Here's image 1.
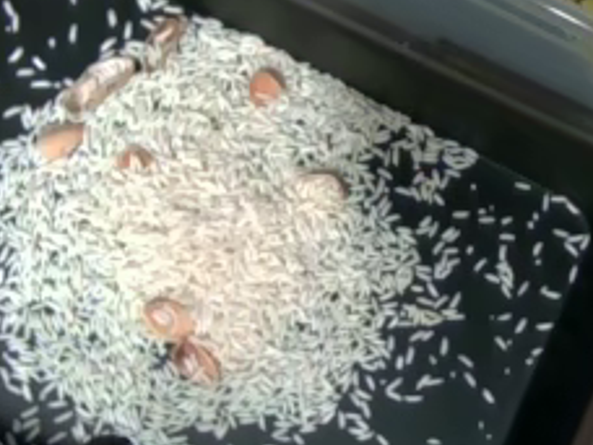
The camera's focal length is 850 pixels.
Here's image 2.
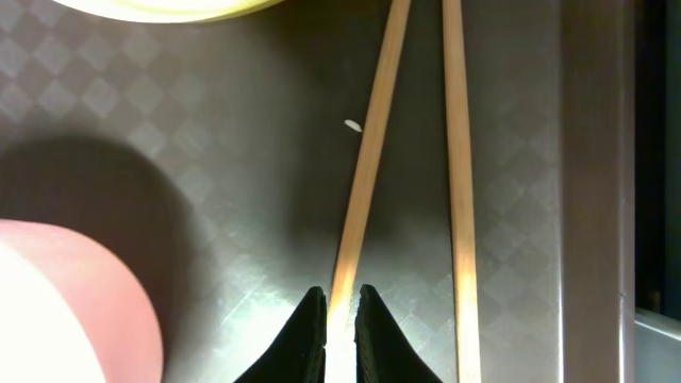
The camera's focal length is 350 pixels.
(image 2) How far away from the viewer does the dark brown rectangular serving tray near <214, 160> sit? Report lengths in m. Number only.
0.133
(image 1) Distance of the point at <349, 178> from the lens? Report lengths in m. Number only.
0.322
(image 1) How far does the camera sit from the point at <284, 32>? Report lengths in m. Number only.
0.320
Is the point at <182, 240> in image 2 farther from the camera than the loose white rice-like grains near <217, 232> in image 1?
No
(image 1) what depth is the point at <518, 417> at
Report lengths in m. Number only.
0.318
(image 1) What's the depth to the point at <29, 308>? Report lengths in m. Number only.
0.322
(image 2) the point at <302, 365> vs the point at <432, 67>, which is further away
point at <432, 67>
